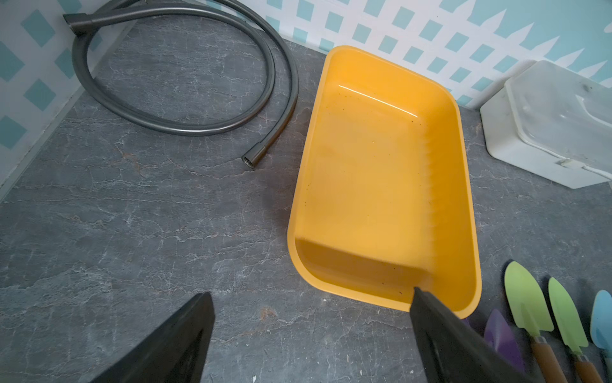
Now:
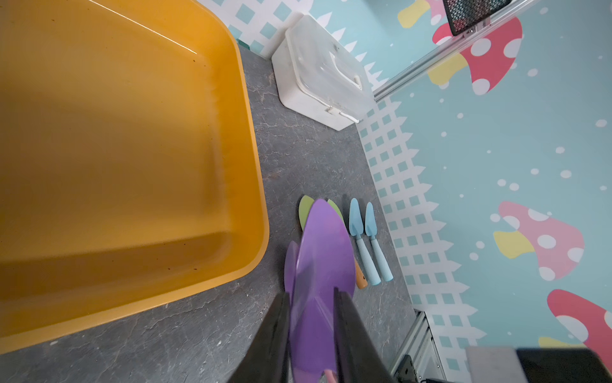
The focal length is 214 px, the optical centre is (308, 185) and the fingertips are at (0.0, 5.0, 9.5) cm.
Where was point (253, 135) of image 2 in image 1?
[469, 186]
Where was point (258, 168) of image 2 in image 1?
[472, 218]
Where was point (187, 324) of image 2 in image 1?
[389, 336]
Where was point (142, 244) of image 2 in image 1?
[369, 257]
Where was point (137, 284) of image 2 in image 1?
[365, 285]
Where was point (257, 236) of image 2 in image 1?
[465, 286]
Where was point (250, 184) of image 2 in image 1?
[462, 231]
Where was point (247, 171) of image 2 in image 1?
[459, 218]
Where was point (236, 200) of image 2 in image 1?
[441, 243]
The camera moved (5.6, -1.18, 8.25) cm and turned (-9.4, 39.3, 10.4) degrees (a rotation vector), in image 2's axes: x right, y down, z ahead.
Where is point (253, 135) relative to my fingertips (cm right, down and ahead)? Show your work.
Same point in image 1: (469, 186)
Lens distortion: small
Without the rotation = (469, 186) rotated by (9.4, -39.3, -10.4) degrees = (296, 141)
Parallax in x = 296 - 253 = 43 px
Pixels from centre = 296 - 308 = -12 px
Depth = (focal length × move right - pixels from centre × move ahead) / parallax = (214 × 5.6 - (-12) × 8.25) / 43 = (1198.4 - (-99)) / 43 = 1297.4 / 43 = 30.2 cm
Right of the camera ≈ -7.7 cm
Down from the camera ≈ -6.7 cm
Offset = (right, down, depth) - fingertips = (-7.7, -6.7, 30.2) - (0.0, 5.0, 9.5) = (-7.7, -11.7, 20.7) cm
Would closing now pinch that exact spot? no
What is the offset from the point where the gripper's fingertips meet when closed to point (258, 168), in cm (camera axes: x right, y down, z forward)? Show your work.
Same point in image 1: (472, 218)
Lens distortion: small
Without the rotation = (472, 218) rotated by (9.4, -39.3, -10.4) degrees = (301, 167)
Parallax in x = 301 - 258 = 43 px
Pixels from centre = 301 - 308 = -7 px
Depth = (focal length × move right - pixels from centre × move ahead) / parallax = (214 × 5.6 - (-7) × 8.25) / 43 = (1198.4 - (-57.75)) / 43 = 1256.15 / 43 = 29.2 cm
Right of the camera = (x - centre x) × depth / focal length = (258 - 308) × 29.2 / 214 = -6.8 cm
Down from the camera = (y - centre y) × depth / focal length = (168 - 185) × 29.2 / 214 = -2.3 cm
Offset = (right, down, depth) - fingertips = (-6.8, -2.3, 29.2) - (0.0, 5.0, 9.5) = (-6.8, -7.3, 19.7) cm
Would closing now pinch that exact spot? no
